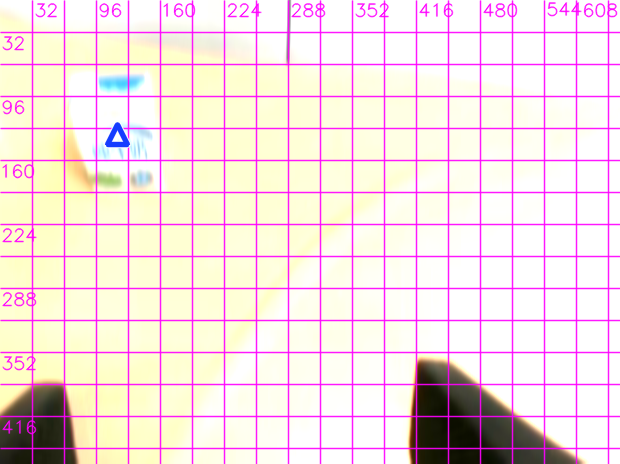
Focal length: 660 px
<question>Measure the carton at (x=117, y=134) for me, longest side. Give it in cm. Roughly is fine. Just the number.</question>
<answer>10</answer>
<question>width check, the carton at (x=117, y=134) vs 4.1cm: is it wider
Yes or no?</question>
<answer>Yes</answer>
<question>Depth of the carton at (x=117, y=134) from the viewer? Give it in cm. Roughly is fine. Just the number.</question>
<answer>53</answer>
